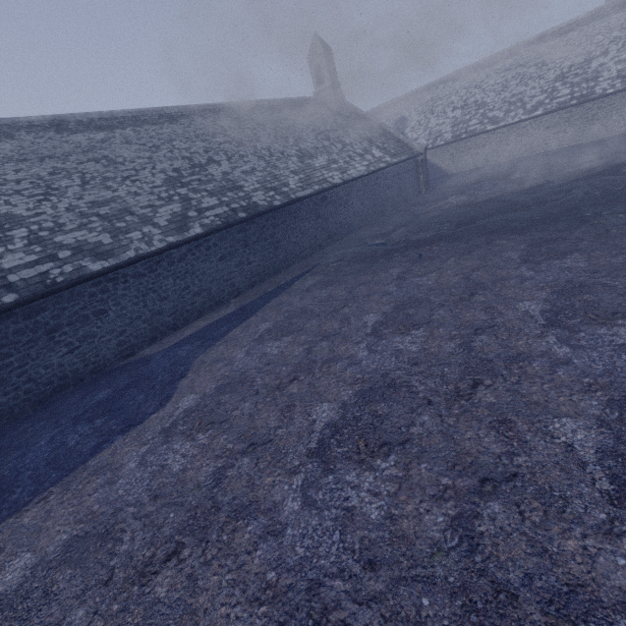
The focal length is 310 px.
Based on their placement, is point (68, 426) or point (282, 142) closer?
point (68, 426)

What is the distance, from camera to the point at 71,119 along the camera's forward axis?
13.9 m

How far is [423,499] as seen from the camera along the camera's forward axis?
11.6 ft

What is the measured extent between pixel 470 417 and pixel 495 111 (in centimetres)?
3363

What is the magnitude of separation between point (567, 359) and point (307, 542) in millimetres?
4549

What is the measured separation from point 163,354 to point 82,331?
7.93ft

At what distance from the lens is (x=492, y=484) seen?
345cm

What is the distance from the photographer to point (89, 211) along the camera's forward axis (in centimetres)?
1096

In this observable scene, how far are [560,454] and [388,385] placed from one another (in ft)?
7.98

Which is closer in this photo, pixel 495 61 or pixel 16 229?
pixel 16 229

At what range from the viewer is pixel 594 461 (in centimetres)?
337

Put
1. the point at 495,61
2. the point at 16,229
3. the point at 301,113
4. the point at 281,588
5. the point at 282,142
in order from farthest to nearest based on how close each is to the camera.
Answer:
the point at 495,61
the point at 301,113
the point at 282,142
the point at 16,229
the point at 281,588

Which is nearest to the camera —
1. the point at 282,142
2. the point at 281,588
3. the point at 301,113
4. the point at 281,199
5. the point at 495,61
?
the point at 281,588

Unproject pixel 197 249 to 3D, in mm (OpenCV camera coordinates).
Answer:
(-4383, -2415, 11893)

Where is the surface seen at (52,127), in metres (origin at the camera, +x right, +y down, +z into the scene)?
(-11.06, -7.89, 13.38)

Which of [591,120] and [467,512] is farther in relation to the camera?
[591,120]

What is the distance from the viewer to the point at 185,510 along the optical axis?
170 inches

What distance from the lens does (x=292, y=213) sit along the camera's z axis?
1523cm

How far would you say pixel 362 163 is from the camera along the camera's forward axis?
64.7ft

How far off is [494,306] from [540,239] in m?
4.39

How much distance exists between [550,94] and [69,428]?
36.6 meters

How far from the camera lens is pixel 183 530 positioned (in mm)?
4061

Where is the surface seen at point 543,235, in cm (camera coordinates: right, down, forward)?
(704, -237, 958)
